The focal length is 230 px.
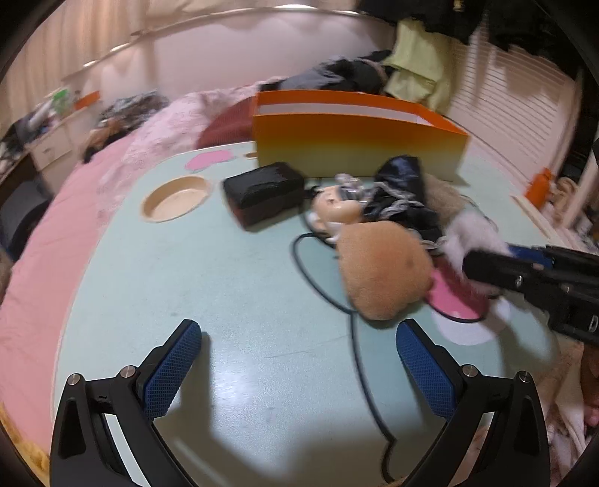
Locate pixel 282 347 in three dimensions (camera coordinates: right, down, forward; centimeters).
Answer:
(-0.8, 4.6, 10.9)

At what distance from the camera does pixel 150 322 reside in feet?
0.372

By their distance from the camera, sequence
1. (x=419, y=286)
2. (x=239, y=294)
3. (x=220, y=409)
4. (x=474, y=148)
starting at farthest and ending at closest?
(x=474, y=148) → (x=239, y=294) → (x=419, y=286) → (x=220, y=409)

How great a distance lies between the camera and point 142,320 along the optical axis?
0.114m

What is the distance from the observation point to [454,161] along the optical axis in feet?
0.681

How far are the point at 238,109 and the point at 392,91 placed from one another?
93.8cm

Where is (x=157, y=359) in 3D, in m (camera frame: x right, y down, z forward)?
(-0.055, 0.040, 0.070)

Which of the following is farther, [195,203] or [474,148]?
[474,148]

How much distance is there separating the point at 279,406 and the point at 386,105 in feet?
1.163

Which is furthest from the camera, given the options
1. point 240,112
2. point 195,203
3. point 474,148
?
point 474,148

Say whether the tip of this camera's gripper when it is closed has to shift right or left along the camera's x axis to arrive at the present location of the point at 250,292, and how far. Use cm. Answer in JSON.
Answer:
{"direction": "left", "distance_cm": 2.8}

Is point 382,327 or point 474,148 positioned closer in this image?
point 382,327

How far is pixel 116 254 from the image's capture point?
14.9 centimetres

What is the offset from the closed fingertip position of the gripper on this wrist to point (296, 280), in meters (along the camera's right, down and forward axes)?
(-0.002, -0.020, 0.006)

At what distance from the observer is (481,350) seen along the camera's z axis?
99mm

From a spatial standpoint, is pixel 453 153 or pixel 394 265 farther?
pixel 453 153

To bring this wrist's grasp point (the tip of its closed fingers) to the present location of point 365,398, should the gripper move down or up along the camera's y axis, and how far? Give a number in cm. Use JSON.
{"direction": "down", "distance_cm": 3.3}

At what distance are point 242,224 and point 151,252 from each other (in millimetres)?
75

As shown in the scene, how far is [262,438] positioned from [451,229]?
0.158m

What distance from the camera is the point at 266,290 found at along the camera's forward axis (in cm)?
13.1

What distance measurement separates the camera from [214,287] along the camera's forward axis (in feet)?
0.432

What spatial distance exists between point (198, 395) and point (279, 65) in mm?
1410

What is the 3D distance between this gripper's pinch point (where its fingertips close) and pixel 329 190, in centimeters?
8.1

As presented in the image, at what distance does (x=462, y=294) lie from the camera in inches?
4.98

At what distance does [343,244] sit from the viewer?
0.118 meters

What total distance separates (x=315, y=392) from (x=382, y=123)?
8.12 inches

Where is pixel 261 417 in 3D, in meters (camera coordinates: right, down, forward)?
(-0.017, 0.073, 0.085)
